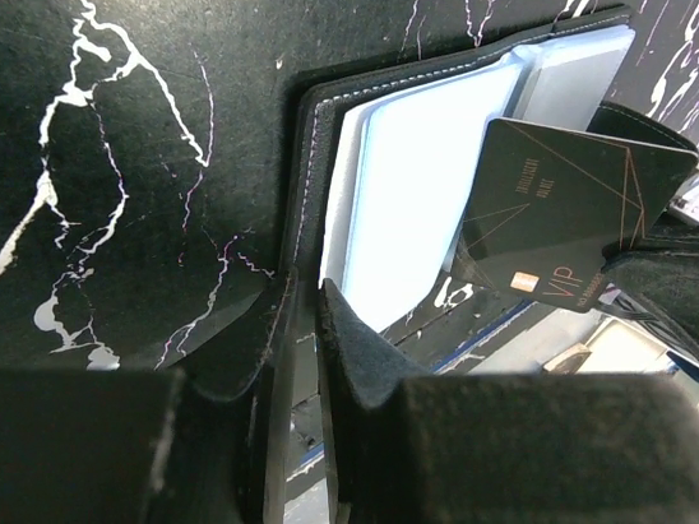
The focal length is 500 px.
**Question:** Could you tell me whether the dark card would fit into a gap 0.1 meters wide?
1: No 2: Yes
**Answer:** 2

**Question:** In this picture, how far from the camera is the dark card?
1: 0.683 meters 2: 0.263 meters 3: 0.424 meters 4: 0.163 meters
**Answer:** 4

